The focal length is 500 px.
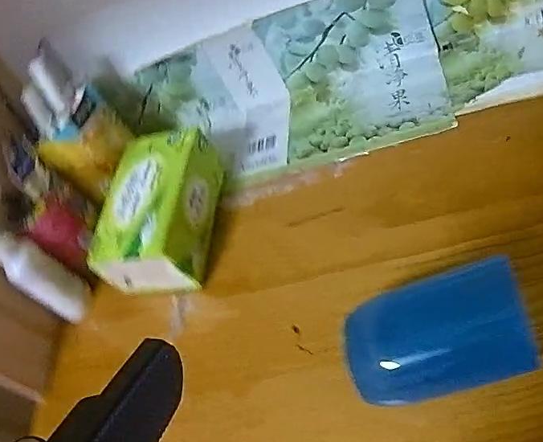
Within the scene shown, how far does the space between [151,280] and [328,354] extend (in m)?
0.17

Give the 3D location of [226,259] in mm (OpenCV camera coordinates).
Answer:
(-38, 32, 410)

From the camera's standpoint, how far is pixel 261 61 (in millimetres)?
466

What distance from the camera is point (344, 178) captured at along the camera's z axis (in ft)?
1.31

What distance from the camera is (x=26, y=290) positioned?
0.42 m

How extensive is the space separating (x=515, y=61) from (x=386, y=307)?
0.891 ft

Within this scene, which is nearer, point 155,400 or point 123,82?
point 155,400

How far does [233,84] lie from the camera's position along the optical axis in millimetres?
491

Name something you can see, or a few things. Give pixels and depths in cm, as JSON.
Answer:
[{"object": "blue plastic cup", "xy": [441, 341], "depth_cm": 23.4}]

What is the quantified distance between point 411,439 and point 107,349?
28.2 centimetres

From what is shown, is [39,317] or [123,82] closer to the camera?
[39,317]

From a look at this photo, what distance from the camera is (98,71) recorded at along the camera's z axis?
483 mm

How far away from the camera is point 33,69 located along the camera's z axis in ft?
1.32

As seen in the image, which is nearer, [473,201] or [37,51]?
[473,201]

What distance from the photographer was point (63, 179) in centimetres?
45.5

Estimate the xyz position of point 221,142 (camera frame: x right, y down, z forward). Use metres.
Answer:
(-0.053, -0.079, 0.504)

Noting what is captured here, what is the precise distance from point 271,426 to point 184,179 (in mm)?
202

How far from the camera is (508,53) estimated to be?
1.287ft
